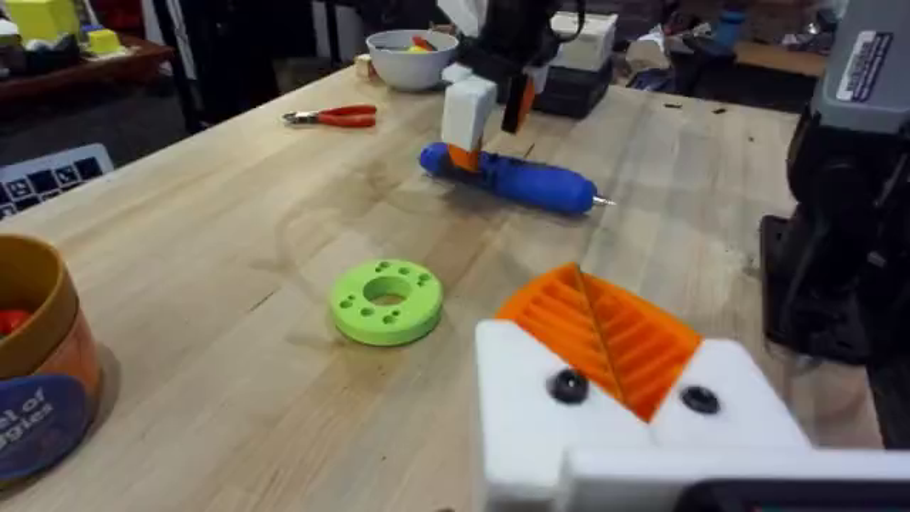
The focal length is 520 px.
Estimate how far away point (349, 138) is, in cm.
70.4
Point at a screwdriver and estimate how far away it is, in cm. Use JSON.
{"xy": [548, 187], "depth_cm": 53.3}
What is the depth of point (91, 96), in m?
3.435
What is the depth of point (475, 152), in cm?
52.1
